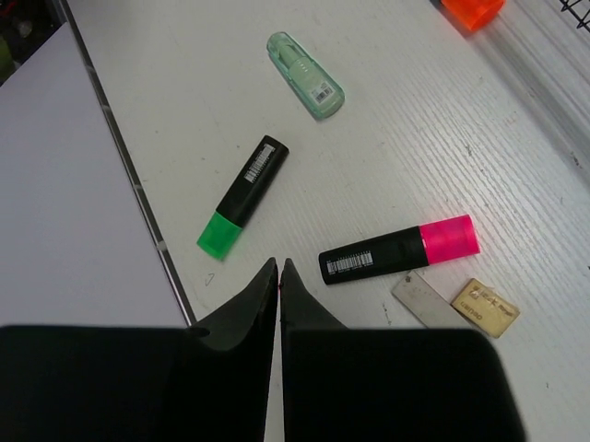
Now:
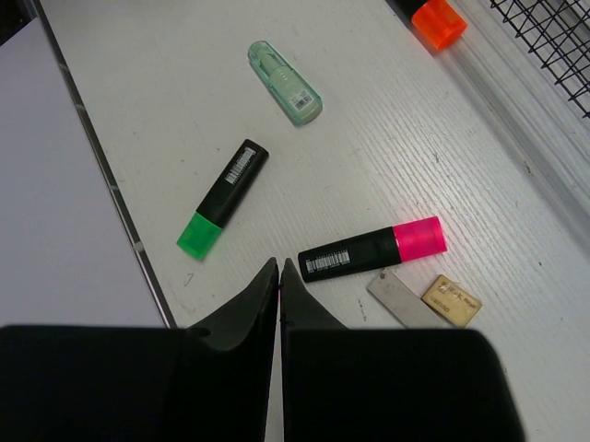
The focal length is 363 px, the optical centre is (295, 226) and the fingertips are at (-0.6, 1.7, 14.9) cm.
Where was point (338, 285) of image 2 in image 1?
[361, 287]
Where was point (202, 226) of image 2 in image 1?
[221, 226]
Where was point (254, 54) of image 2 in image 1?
[273, 46]
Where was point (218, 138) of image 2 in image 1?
[237, 135]
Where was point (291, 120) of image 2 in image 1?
[312, 114]
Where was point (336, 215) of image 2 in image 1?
[359, 214]
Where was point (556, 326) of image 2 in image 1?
out of view
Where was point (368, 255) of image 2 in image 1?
[392, 256]
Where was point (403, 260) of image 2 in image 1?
[430, 262]
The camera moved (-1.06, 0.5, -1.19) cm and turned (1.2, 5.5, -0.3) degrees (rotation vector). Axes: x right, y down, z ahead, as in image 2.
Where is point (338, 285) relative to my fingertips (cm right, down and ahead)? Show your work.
Match in image 1: (361, 287)
Lens distortion: small
Without the rotation = (361, 287) rotated by (-1.2, -5.5, 0.3) degrees = (325, 294)
Disparity in x = 325 - 338 = -13 px
Pixels from centre = 325 - 295 = 30 px
Depth = (focal length · move right - pixels from centre · move ahead) / disparity = (363 · (-1.06) - 30 · (-1.19)) / (-13) = (-384.78 - (-35.7)) / (-13) = -349.08 / (-13) = 26.9 cm
Right of the camera = (x - centre x) · depth / focal length = (338 - 295) · 26.9 / 363 = 3.2 cm
Down from the camera = (y - centre y) · depth / focal length = (285 - 226) · 26.9 / 363 = 4.4 cm
Offset = (right, down, depth) - fingertips = (3.2, 4.4, 26.9) - (-0.6, 1.7, 14.9) = (3.8, 2.7, 12.0) cm
If I closed now, would that point be between the fingertips? no
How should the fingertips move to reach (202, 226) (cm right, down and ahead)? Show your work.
Match in image 1: (221, 226)
Lens distortion: small
Without the rotation = (221, 226) rotated by (-1.2, -5.5, 0.3) degrees = (184, 233)
Disparity in x = 184 - 202 = -18 px
Pixels from centre = 184 - 295 = -111 px
Depth = (focal length · move right - pixels from centre · move ahead) / disparity = (363 · (-1.06) - (-111) · (-1.19)) / (-18) = (-384.78 - 132.09) / (-18) = -516.87 / (-18) = 28.7 cm
Right of the camera = (x - centre x) · depth / focal length = (202 - 295) · 28.7 / 363 = -7.4 cm
Down from the camera = (y - centre y) · depth / focal length = (226 - 226) · 28.7 / 363 = 0.0 cm
Offset = (right, down, depth) - fingertips = (-7.4, 0.0, 28.7) - (-0.6, 1.7, 14.9) = (-6.8, -1.7, 13.8) cm
If I closed now, would that point be between the fingertips? no
